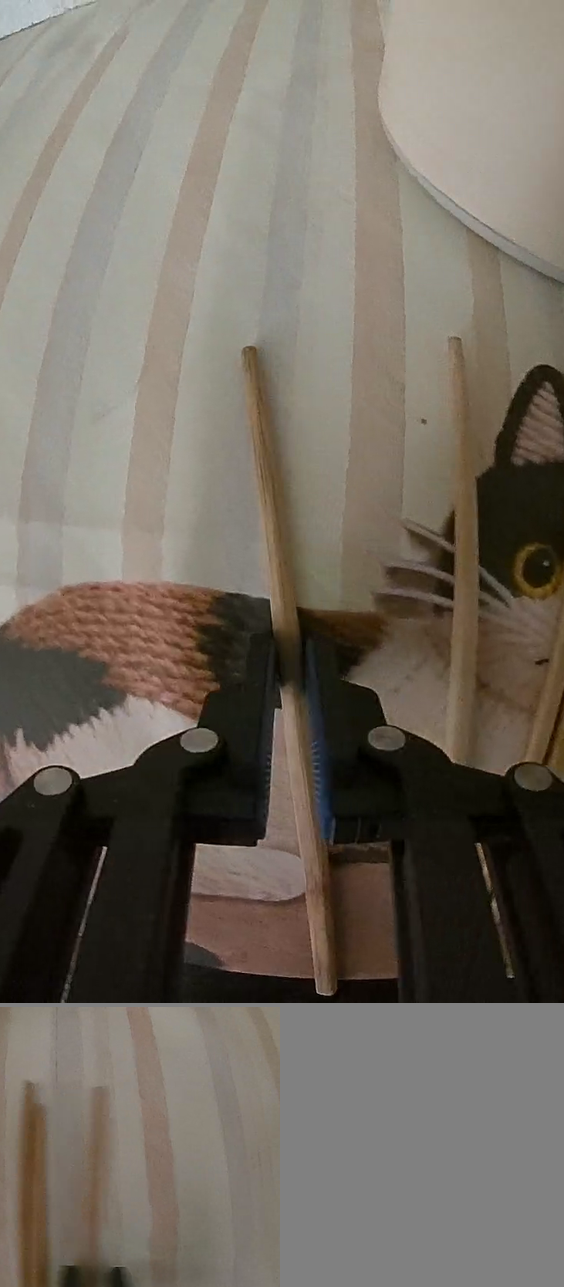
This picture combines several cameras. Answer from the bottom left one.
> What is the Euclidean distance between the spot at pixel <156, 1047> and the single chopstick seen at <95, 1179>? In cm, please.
about 7.6 cm
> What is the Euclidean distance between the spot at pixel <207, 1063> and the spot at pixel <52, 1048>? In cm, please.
about 8.2 cm
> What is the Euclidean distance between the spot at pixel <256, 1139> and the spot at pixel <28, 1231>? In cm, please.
about 12.2 cm
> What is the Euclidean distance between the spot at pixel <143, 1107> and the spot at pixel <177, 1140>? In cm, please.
about 2.2 cm
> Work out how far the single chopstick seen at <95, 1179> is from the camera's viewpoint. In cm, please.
about 12.2 cm
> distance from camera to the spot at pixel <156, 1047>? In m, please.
about 0.139 m
